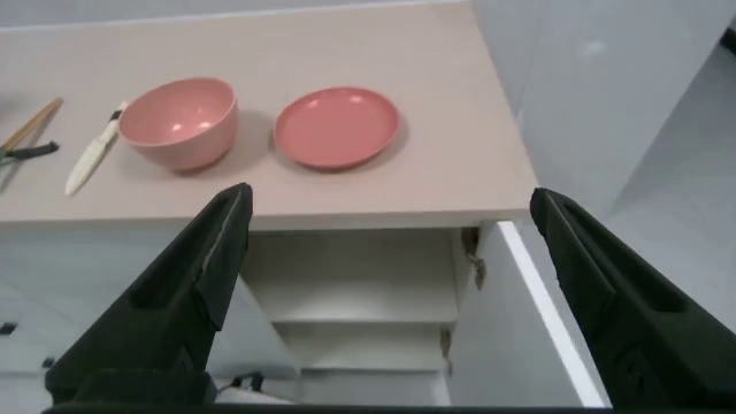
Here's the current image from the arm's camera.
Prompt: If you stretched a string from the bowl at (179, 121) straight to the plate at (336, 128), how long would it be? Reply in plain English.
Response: distance from the bowl at (179, 121) to the plate at (336, 128) is roughly 8.8 inches

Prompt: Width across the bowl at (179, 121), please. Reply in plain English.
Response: The true width of the bowl at (179, 121) is 5.6 inches.

